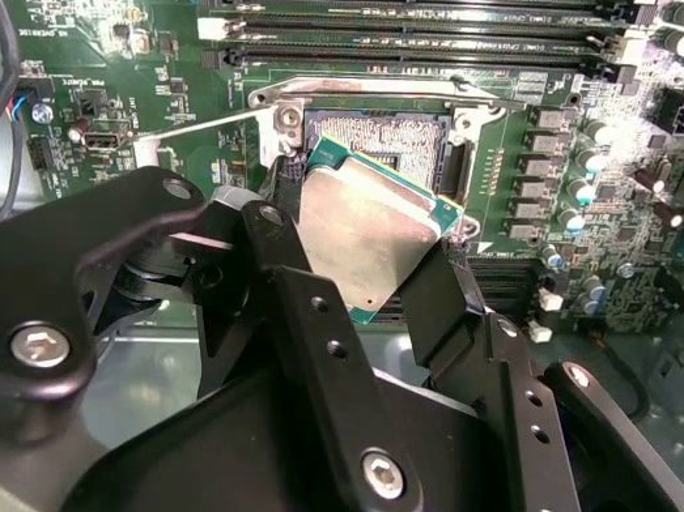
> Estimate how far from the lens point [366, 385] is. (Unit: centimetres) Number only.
7.7
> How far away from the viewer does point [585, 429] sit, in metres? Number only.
0.101
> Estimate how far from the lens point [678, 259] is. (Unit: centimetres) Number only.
25.2
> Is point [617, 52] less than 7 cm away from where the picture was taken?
No.
